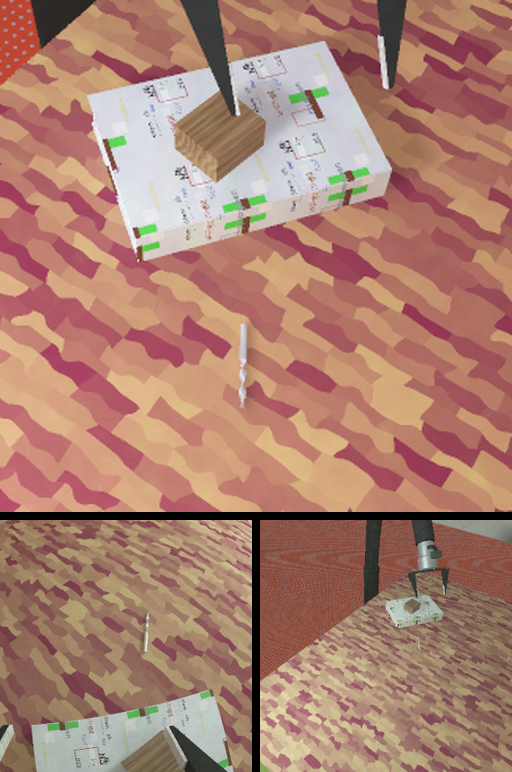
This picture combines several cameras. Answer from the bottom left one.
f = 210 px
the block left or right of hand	Right
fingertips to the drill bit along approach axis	17 cm
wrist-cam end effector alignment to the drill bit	Right: 8 cm, then up: 3 cm
